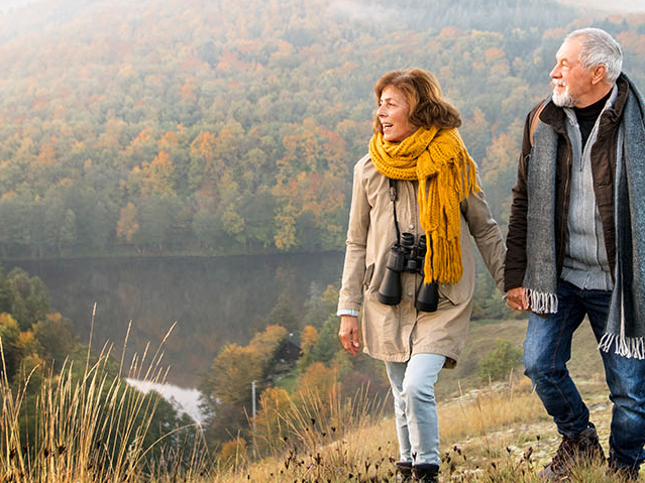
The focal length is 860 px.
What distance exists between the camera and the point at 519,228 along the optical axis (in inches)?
131

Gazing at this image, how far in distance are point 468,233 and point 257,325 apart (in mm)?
72953

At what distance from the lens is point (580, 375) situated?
31.8 meters

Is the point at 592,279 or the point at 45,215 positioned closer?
the point at 592,279

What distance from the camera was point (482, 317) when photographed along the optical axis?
182 feet

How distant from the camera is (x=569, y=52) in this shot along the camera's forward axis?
295cm

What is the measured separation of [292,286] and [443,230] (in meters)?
74.7

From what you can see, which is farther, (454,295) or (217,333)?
(217,333)

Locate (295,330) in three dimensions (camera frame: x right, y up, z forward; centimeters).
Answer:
(-209, -720, 7017)

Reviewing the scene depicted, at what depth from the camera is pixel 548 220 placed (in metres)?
3.12

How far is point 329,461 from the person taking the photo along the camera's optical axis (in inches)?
168

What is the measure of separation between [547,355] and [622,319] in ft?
1.07

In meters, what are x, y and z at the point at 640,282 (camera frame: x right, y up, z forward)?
(1.12, -0.15, 2.92)

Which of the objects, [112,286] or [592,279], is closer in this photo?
[592,279]

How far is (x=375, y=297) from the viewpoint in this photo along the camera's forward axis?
135 inches

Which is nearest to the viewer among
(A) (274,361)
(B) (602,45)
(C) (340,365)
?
(B) (602,45)

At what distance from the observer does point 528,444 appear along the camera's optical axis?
6.83m

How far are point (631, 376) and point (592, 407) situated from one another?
36.0 feet

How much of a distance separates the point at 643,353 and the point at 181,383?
6624cm

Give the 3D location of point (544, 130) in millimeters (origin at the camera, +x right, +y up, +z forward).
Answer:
(835, 418, 3153)

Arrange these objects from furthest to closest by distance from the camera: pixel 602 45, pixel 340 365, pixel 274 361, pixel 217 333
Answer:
pixel 217 333 > pixel 274 361 > pixel 340 365 > pixel 602 45

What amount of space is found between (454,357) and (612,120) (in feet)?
3.57

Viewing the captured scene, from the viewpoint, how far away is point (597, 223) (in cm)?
305
